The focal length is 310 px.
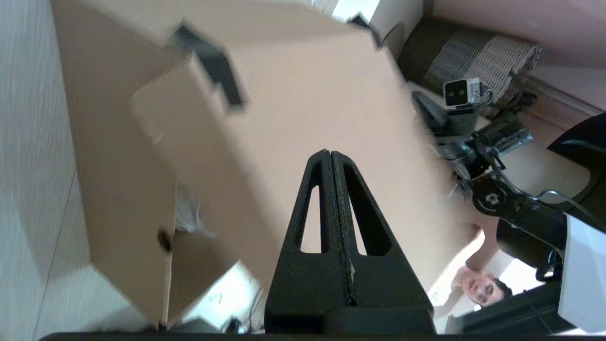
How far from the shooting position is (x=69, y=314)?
0.372 m

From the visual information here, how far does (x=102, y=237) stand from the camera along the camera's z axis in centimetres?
31.8

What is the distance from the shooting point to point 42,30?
0.680 feet

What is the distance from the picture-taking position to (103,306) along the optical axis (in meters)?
0.423

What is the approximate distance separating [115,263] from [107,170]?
0.129 metres

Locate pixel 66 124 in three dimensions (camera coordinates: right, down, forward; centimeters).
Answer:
(-19.3, -4.3, 25.3)

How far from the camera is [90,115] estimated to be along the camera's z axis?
0.777 ft

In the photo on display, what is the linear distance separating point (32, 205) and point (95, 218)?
52 millimetres

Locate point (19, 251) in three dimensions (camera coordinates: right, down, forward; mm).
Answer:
(-252, 67, 276)

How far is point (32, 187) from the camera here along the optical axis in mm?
256

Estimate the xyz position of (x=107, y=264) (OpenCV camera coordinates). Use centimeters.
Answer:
(-21.5, 9.8, 34.2)

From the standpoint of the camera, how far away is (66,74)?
0.230 meters

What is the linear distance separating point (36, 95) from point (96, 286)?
26.4 centimetres

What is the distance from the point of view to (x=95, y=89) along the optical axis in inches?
8.68

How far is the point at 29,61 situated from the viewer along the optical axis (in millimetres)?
210

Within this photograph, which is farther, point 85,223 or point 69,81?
point 85,223

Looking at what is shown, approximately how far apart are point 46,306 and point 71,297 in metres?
0.027

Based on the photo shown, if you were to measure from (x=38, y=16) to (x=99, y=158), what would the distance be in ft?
0.346

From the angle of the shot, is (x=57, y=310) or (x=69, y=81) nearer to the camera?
(x=69, y=81)

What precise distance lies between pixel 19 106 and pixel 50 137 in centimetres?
3.4
